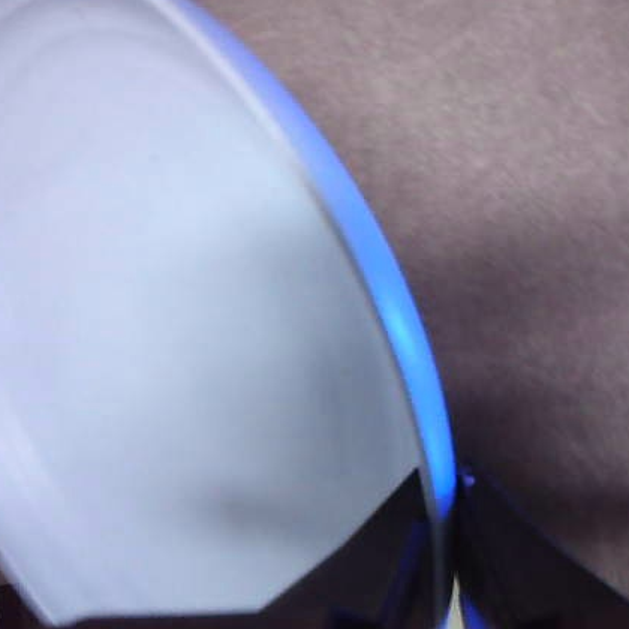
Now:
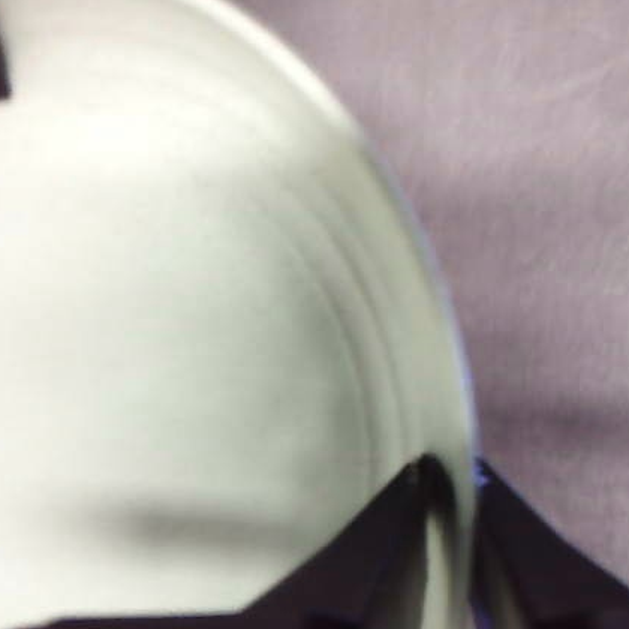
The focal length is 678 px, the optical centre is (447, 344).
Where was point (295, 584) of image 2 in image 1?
on the gripper
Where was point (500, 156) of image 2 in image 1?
[432, 69]
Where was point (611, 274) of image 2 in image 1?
[574, 157]
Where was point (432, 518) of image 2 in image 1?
moved
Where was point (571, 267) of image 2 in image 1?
[529, 163]
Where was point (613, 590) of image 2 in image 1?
on the gripper
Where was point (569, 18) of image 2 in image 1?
out of view
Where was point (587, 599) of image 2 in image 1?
on the gripper
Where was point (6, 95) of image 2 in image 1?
out of view
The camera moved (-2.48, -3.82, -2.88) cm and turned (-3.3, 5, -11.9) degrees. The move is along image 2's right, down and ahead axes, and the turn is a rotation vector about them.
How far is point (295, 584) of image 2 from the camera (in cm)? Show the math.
Match in image 1: it moves with the camera, so can't triangulate
Estimated depth: about 8.5 cm
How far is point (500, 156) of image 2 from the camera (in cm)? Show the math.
Match in image 1: (432, 69)
Lens distortion: small
Without the rotation = (432, 69) rotated by (3.3, -5, 11.9) degrees = (435, 19)
Parallax in y = 19 - 156 = -137 px
Pixels from centre = 19 - 344 = -325 px
Depth = (focal length * move down - pixels from centre * move ahead) / parallax = (678 * (-3.82) - (-325) * (-2.88)) / (-137) = (-2589.96 - 936) / (-137) = -3525.96 / (-137) = 25.7 cm
